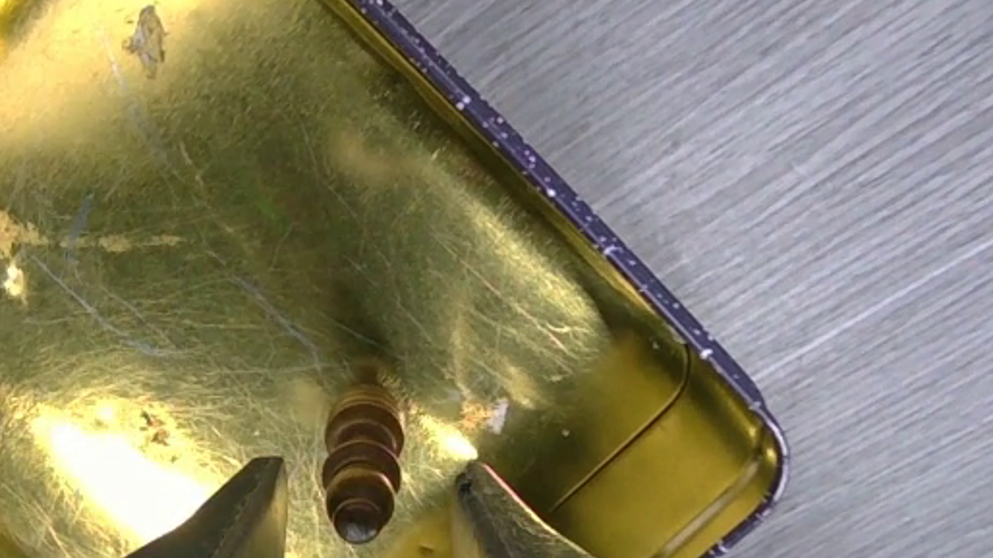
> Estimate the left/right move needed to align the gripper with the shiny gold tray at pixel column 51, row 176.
Left by 6.3 cm.
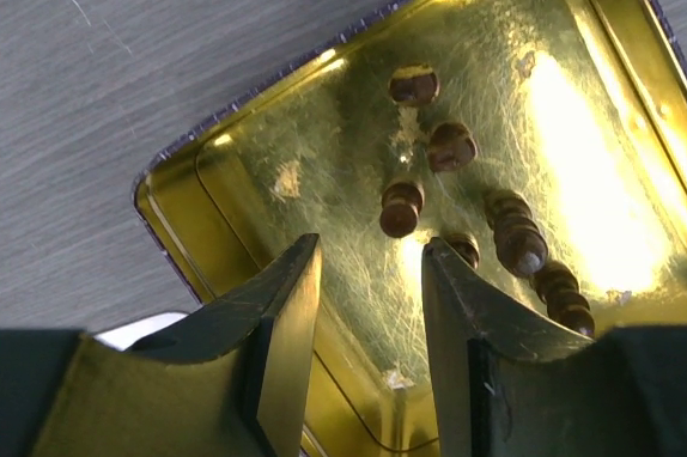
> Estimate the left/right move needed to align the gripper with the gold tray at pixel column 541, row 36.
Right by 6.5 cm.
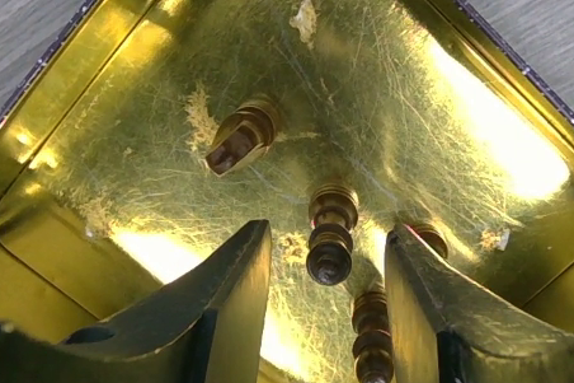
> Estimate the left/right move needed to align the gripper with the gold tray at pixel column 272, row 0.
Left by 1.7 cm.
